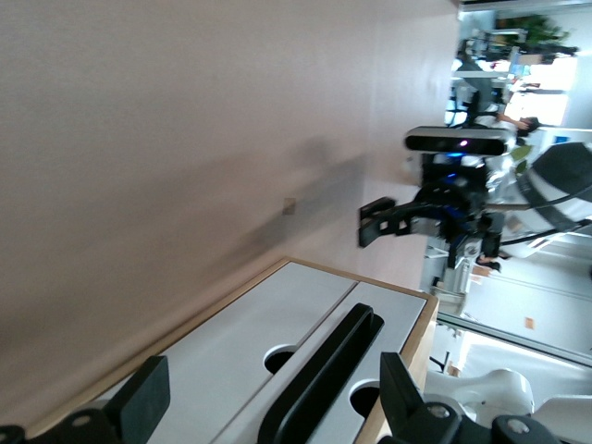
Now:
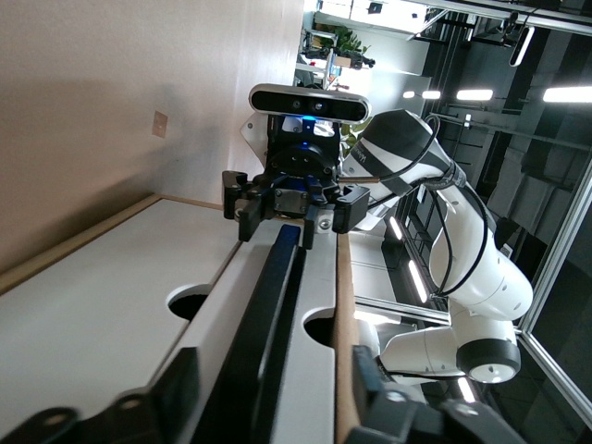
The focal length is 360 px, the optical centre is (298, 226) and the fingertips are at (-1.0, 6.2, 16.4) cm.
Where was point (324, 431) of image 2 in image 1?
out of view
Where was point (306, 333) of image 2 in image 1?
[349, 401]
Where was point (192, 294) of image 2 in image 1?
[286, 351]
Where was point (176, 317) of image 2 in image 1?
[266, 372]
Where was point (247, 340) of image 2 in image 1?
[282, 402]
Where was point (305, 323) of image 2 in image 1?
[354, 391]
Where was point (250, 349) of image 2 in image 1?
[281, 409]
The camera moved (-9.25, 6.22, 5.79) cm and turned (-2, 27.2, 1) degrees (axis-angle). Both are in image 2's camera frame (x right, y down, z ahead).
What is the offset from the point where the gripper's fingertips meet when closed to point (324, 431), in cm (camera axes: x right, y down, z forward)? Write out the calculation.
In image 1: out of view, so can't triangulate
Depth by eye ≈ 14.4 cm
Right of the camera = (x - centre x) × depth / focal length = (324 - 298) × 14.4 / 360 = 1.0 cm
Down from the camera = (y - centre y) × depth / focal length = (431 - 226) × 14.4 / 360 = 8.2 cm
Offset = (right, down, depth) - fingertips = (1.0, 8.2, 14.4) - (-1.0, 6.2, 16.4) = (2.0, 2.0, -2.0) cm
Between the fingers? no
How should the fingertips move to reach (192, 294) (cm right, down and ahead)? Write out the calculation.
In image 1: (286, 351)
Lens distortion: small
Without the rotation = (286, 351) rotated by (2, -27.2, -1) degrees = (102, 355)
Disparity in x = 102 - 192 = -90 px
Pixels from centre = 102 - 298 = -196 px
Depth = (focal length × move right - pixels from centre × move ahead) / disparity = (360 × (-9.25) - (-196) × 5.79) / (-90) = (-3330 - (-1134.84)) / (-90) = -2195.16 / (-90) = 24.4 cm
Right of the camera = (x - centre x) × depth / focal length = (192 - 298) × 24.4 / 360 = -7.2 cm
Down from the camera = (y - centre y) × depth / focal length = (294 - 226) × 24.4 / 360 = 4.6 cm
Offset = (right, down, depth) - fingertips = (-7.2, 4.6, 24.4) - (-1.0, 6.2, 16.4) = (-6.2, -1.6, 8.0) cm
Between the fingers? no
